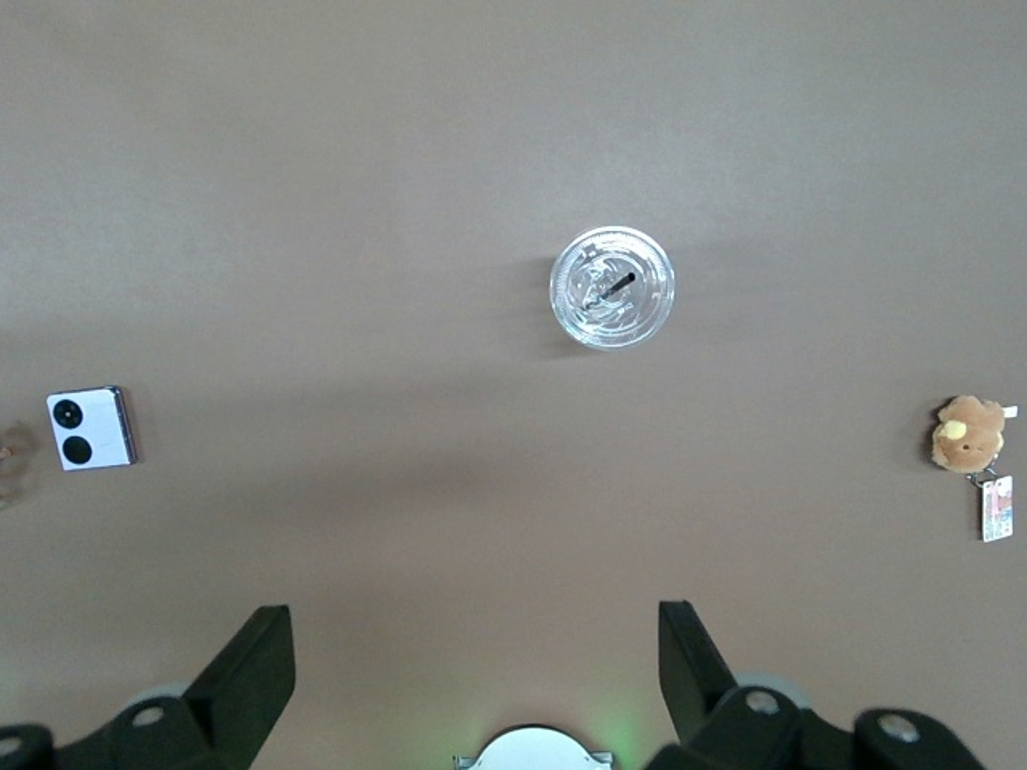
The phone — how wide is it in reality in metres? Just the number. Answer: 0.080
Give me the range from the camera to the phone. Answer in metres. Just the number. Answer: 0.650
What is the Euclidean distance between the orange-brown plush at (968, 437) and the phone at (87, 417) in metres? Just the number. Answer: 0.902
